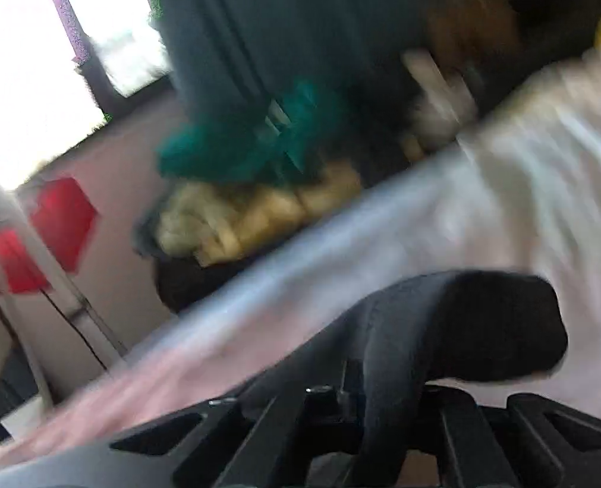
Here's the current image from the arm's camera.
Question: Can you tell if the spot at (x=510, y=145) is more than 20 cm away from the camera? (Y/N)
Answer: Y.

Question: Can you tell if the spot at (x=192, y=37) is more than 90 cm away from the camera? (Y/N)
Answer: Y.

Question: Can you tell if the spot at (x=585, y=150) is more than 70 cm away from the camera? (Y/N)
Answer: N.

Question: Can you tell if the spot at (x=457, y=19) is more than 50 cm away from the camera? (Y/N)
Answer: Y.

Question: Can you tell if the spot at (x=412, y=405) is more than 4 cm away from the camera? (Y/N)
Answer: Y.

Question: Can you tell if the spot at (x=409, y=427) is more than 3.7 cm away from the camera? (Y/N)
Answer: Y.

